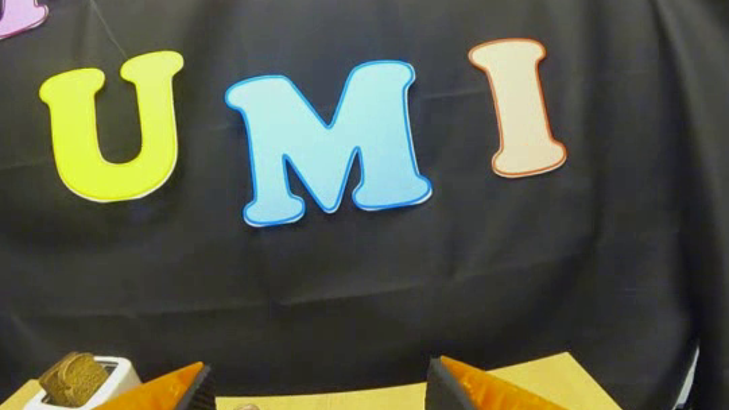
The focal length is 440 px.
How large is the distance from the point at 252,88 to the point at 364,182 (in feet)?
0.946

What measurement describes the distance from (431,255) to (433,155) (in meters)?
0.207

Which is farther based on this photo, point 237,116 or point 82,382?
point 237,116

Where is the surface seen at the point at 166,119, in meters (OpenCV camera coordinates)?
(-0.378, -0.185, 0.754)

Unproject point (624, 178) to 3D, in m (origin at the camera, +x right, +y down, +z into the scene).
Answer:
(0.541, -0.054, 0.778)

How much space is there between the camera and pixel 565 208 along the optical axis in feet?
2.591

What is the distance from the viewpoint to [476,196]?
787 millimetres

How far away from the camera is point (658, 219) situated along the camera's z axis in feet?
2.535

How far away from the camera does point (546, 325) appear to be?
804 millimetres

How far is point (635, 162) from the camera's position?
0.774 m

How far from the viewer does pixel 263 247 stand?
0.785 meters

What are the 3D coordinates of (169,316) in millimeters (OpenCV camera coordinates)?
(-389, 261, 787)

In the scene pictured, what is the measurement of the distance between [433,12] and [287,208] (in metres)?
0.516

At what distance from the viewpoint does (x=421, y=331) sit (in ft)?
2.625

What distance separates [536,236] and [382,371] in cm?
42.3

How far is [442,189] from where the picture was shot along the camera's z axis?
78.7 cm

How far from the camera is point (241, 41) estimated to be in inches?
29.76

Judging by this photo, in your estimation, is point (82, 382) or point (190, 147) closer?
point (82, 382)

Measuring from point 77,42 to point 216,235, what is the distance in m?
0.581

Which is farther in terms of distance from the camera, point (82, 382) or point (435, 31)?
point (435, 31)

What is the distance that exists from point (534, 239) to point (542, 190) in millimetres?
106
